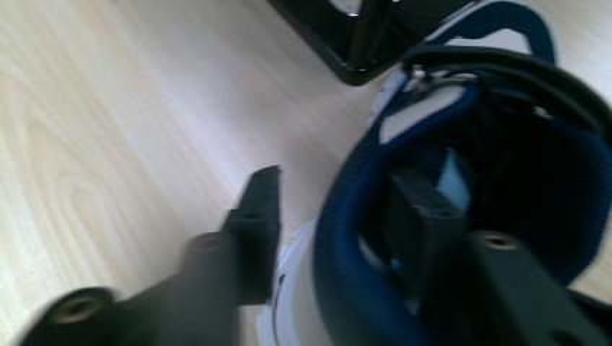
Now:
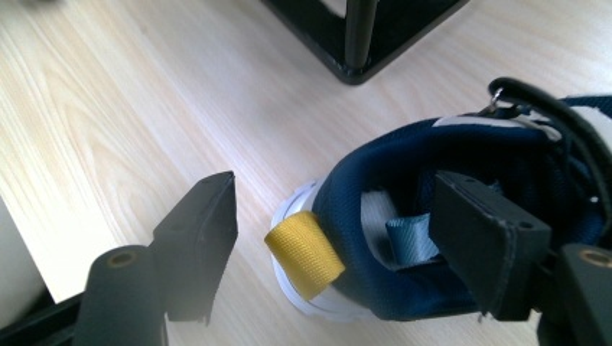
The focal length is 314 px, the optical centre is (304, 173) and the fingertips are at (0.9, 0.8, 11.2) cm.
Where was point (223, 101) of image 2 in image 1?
[204, 87]
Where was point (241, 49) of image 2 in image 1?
[231, 35]
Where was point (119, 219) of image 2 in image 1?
[54, 219]
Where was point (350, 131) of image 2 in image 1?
[348, 134]
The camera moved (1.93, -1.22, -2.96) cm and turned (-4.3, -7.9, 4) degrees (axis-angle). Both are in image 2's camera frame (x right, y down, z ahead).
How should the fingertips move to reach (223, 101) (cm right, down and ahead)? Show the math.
Same point in image 1: (204, 87)
Lens distortion: small
Corrected for the turn = (204, 87) rotated by (4.3, 7.9, -4) degrees = (242, 70)
Disparity in y = 70 − 101 = -31 px
Pixels from centre = 70 − 173 = -103 px
Depth = (focal length × move down − pixels from centre × move ahead) ÷ disparity = (314 × (-1.22) − (-103) × (-2.96)) ÷ (-31) = (-383.08 − 304.88) ÷ (-31) = -687.96 ÷ (-31) = 22.2 cm
Right of the camera = (x − centre x) × depth ÷ focal length = (223 − 304) × 22.2 ÷ 314 = -5.7 cm
Down from the camera = (y − centre y) × depth ÷ focal length = (101 − 173) × 22.2 ÷ 314 = -5.1 cm
From the fingertips = (right, down, depth) − fingertips = (-5.7, -5.1, 22.2) − (0.9, 0.8, 11.2) = (-6.6, -5.9, 11.0) cm
Would closing now pinch that exact spot? no
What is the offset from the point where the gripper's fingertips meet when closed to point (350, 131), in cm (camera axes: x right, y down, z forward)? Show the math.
Same point in image 1: (348, 134)
Lens distortion: small
Corrected for the turn = (348, 134) rotated by (4.3, 7.9, -4) degrees = (390, 104)
Disparity in x = 390 − 350 = 40 px
Pixels from centre = 390 − 304 = 86 px
Depth = (focal length × move right − pixels from centre × move ahead) ÷ disparity = (314 × 1.93 − 86 × (-2.96)) ÷ 40 = (606.02 − (-254.56)) ÷ 40 = 860.58 ÷ 40 = 21.5 cm
Right of the camera = (x − centre x) × depth ÷ focal length = (350 − 304) × 21.5 ÷ 314 = 3.1 cm
Down from the camera = (y − centre y) × depth ÷ focal length = (131 − 173) × 21.5 ÷ 314 = -2.9 cm
From the fingertips = (right, down, depth) − fingertips = (3.1, -2.9, 21.5) − (0.9, 0.8, 11.2) = (2.2, -3.7, 10.3) cm
Would closing now pinch that exact spot? no
